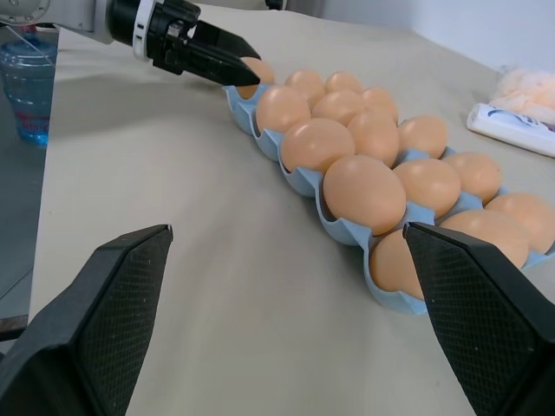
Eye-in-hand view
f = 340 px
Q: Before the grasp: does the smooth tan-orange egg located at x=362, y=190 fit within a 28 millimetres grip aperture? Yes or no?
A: no
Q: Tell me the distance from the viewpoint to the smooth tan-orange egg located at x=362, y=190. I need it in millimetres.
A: around 189 millimetres
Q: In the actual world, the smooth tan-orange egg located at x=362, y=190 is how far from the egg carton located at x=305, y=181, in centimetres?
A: around 3.9 centimetres
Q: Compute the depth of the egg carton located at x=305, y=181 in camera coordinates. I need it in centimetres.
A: around 21.4 centimetres
